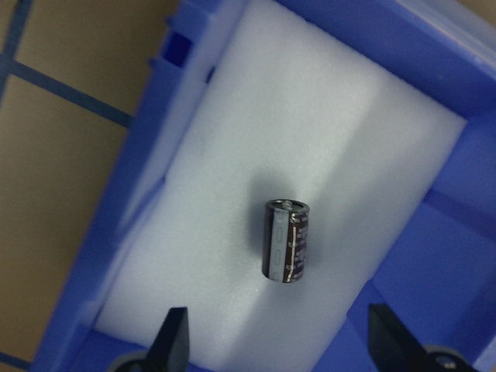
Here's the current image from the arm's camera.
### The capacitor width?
approx. 1.2 inches

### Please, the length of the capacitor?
approx. 2.4 inches

